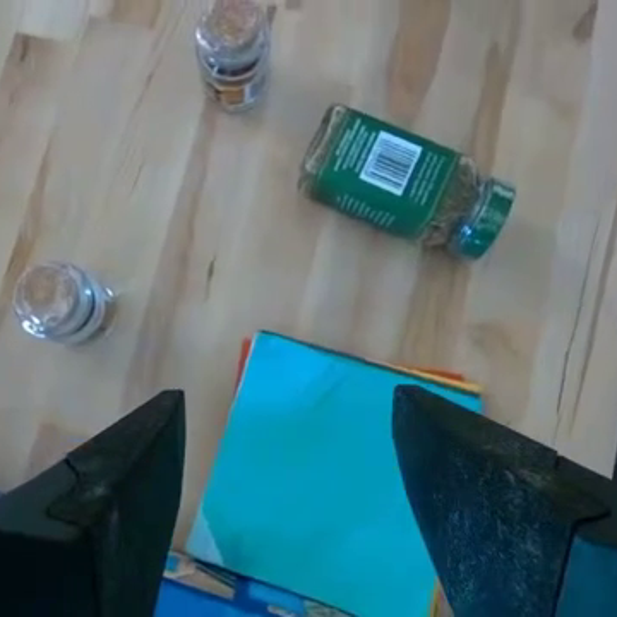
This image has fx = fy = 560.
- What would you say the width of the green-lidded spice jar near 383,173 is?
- 5.0 centimeters
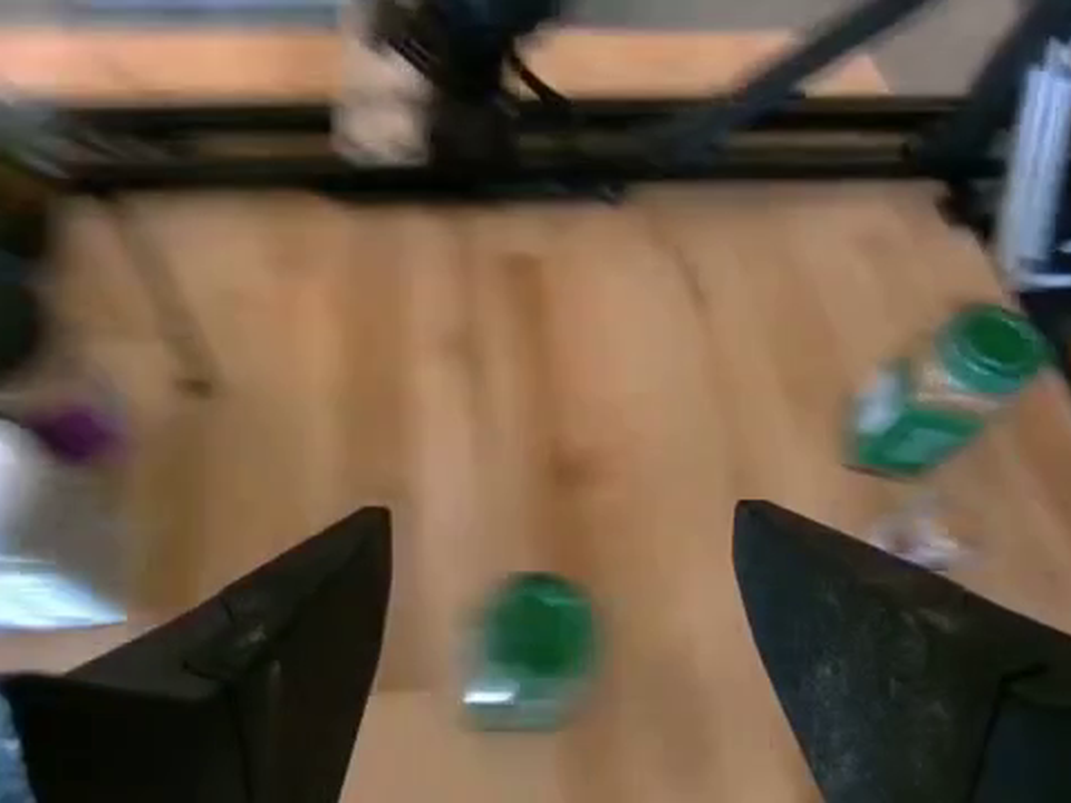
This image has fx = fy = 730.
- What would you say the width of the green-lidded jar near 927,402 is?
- 5.3 centimeters
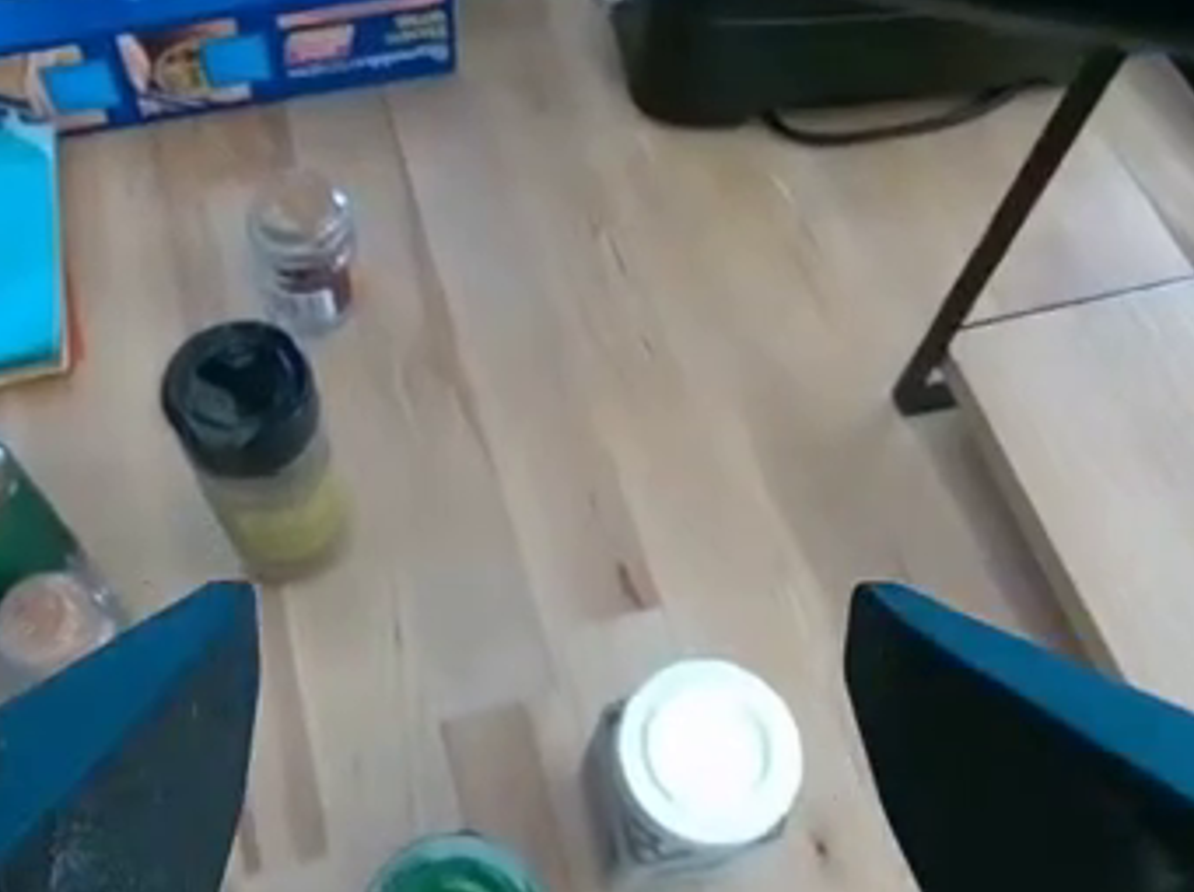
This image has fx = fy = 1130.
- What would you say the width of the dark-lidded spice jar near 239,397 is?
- 4.0 centimeters
